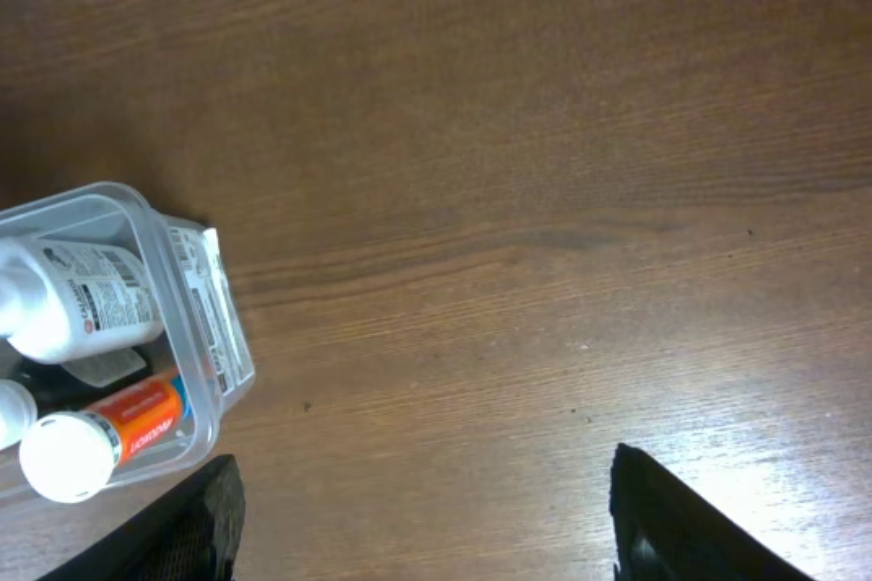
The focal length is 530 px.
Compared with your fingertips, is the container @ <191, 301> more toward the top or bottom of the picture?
Top.
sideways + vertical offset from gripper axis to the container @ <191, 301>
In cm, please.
10.4 centimetres to the left, 3.9 centimetres down.
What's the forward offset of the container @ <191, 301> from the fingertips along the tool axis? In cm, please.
15.6 centimetres.
